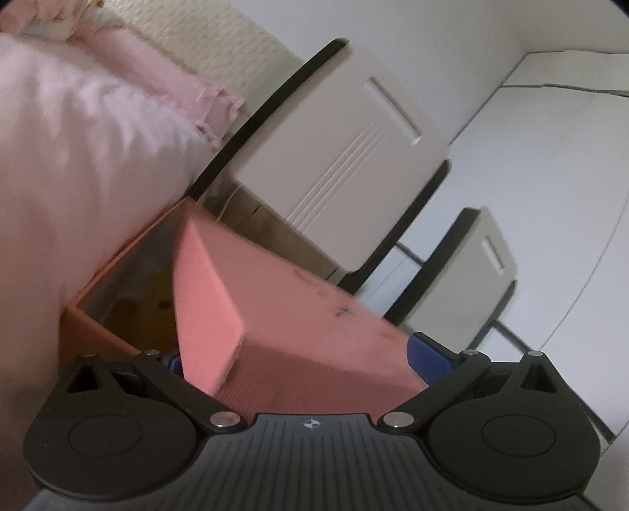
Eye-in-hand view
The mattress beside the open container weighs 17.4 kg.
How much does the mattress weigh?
The mattress weighs 17.4 kg.
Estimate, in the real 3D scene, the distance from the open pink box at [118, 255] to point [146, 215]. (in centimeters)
About 7.5 cm.
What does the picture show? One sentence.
A tilted view from a gripper shows a bedroom with furniture and an open container.
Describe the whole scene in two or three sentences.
The tilted camera looks over a dark gripper at a pinkish open box beside a bed with pale pink bedding. Behind it are two light panels with dark edges and slots, which look like bed rails or chair backs. White walls or cupboards fill the background.
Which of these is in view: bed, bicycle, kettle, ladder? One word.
Bed
